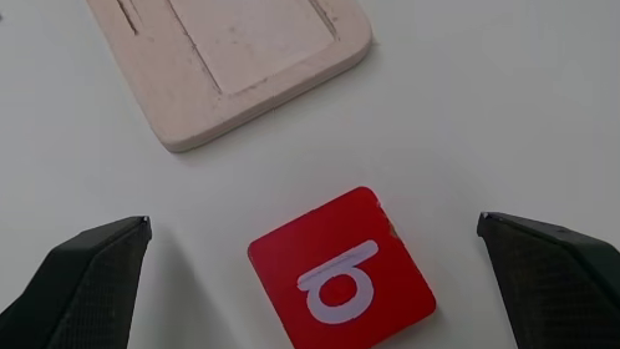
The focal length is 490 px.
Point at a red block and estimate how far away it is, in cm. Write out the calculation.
Position in the image: (344, 284)
Opposite edges: (304, 215), (376, 343)
Size in the image = √((376 − 304)² + (343 − 215)²) = 147 px
Physical size ≈ 3.0 cm
Depth = focal length × physical size ÷ size in the image = 490 × 3.0 ÷ 147 = 10.0 cm
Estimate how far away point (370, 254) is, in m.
0.102
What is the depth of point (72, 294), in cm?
6.5
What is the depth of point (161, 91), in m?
0.131
